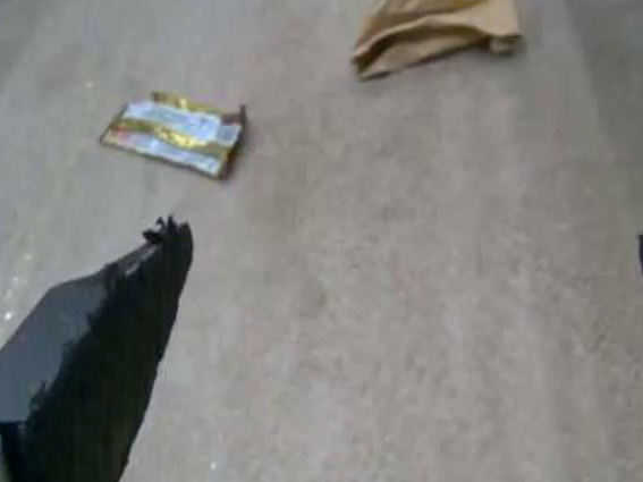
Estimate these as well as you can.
**Question:** So how much further back is the point at (7, 258) than the point at (176, 360), then, in inches? Answer in a sentence.
**Answer:** The front-to-back separation from the point at (176, 360) back to the point at (7, 258) is 5.5 in.

**Question:** Which is the more faraway one, the snack wrapper at pixel (175, 133) or the point at (230, 6)? Answer in a sentence.
**Answer:** Comparing how far the snack wrapper at pixel (175, 133) and the point at (230, 6) are from the camera, the farther is the point at (230, 6).

**Question:** Relative to the point at (428, 480), how far back does the point at (324, 243) sit, in inches? Answer in a sentence.
**Answer:** The point at (324, 243) sits deeper in the scene than the point at (428, 480), by 5.6 in.

**Question:** What distance is there between the snack wrapper at pixel (175, 133) and the point at (7, 258), in inches? Answer in a sentence.
**Answer:** In the real scene, the snack wrapper at pixel (175, 133) and the point at (7, 258) are separated by 7.9 in, point to point.

**Question:** how far away is the point at (230, 6) from the point at (423, 323)
Give it in inches. Answer in a sentence.
**Answer:** The segment joining the point at (423, 323) and the point at (230, 6) has a length of 20.4 in.

**Question:** What's the camera depth reading for the point at (634, 90), in inches? Use a full sentence.
**Answer:** The distance between the camera and the point at (634, 90) comes out to 19.8 in.

**Question:** Depth estimate for the point at (423, 323), please. Give it in inches. Answer in a sentence.
**Answer:** The camera sees the point at (423, 323) at a depth of 17.1 in.

**Question:** Determine the distance from the point at (324, 243) to the point at (176, 360). Give it in inches. Answer in a sentence.
**Answer:** Between the point at (324, 243) and the point at (176, 360), the distance is 5.9 in.

